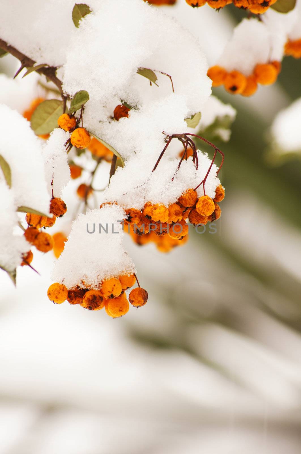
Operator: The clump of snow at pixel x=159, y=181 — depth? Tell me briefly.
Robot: 0.194 m or so.
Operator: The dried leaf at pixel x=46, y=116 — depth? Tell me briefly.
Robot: 0.246 m or so.
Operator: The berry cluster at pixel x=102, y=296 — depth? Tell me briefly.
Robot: 0.190 m or so.
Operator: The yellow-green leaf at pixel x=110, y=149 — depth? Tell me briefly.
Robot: 0.190 m or so.
